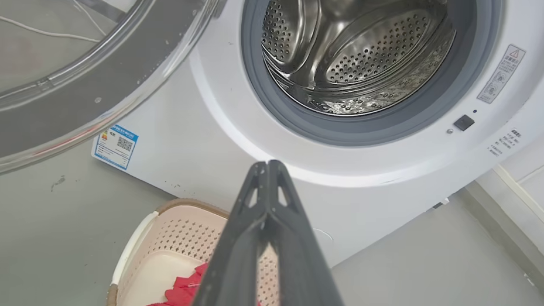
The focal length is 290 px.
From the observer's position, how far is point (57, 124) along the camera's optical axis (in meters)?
0.26

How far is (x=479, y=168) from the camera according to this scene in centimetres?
47.1

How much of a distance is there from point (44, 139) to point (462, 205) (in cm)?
177.6

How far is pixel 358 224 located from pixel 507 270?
1.24 m

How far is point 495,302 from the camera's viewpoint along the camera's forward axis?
107.2cm

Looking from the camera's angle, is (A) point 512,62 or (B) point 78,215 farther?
(B) point 78,215

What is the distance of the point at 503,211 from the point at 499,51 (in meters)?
1.69

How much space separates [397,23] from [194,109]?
1.843 feet

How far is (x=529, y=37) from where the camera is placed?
1.175ft

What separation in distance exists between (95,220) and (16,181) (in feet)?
0.51

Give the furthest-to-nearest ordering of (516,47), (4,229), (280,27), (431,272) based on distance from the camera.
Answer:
(431,272) > (280,27) > (4,229) > (516,47)

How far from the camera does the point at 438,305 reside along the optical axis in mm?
891

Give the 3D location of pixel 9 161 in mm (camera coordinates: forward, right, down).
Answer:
(236, -221, 7)

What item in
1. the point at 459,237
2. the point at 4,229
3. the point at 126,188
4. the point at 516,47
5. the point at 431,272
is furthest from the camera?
the point at 459,237

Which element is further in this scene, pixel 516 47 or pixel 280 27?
pixel 280 27

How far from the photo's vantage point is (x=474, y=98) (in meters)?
0.42

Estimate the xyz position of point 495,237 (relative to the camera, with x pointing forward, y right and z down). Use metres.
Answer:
(1.491, 1.185, 0.449)

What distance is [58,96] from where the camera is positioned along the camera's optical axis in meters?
0.26

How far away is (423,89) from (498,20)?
0.430 feet

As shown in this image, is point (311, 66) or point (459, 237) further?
point (459, 237)

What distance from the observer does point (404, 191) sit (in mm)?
523

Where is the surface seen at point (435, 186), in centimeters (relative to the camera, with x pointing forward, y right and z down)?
(50.7, 28.9, 6.0)

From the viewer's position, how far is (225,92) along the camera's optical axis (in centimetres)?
46.9
